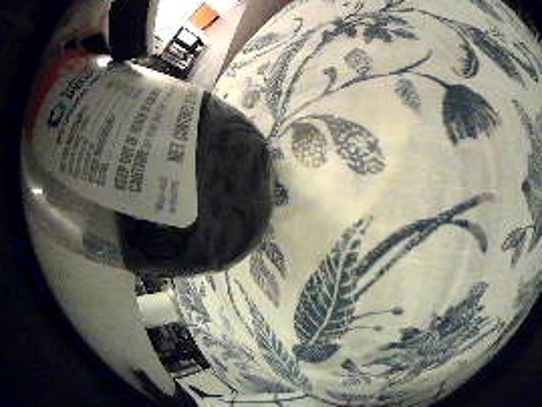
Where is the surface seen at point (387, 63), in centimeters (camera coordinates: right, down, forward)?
(5.8, -6.7, 4.0)

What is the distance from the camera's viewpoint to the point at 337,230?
65mm

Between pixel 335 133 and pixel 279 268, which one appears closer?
pixel 335 133

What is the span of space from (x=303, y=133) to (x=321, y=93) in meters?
0.03

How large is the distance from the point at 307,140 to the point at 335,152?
0.66 inches

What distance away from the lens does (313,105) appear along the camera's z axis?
2.67 inches

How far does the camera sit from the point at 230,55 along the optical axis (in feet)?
4.48

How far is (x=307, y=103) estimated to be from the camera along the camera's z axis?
7.0 centimetres

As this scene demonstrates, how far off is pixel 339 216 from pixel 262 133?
0.07 metres

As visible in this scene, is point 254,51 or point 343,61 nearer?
point 343,61

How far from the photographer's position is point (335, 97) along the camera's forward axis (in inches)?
2.36

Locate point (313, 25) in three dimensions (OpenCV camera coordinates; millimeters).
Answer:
(26, -131, 59)

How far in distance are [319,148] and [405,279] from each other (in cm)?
7.3

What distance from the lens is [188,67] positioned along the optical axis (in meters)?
2.15

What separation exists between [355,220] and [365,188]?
15 millimetres

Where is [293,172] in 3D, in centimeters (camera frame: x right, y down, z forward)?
(1.1, -1.6, 7.7)

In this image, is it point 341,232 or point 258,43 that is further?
point 258,43

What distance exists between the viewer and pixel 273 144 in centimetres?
8.4

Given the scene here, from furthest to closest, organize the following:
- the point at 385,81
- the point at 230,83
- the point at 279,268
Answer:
the point at 230,83
the point at 279,268
the point at 385,81

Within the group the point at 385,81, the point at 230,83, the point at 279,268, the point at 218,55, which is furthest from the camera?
the point at 218,55

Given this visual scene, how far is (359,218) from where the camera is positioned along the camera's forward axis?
0.193ft

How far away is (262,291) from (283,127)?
0.10 metres

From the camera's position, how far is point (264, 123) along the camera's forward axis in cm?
8.8
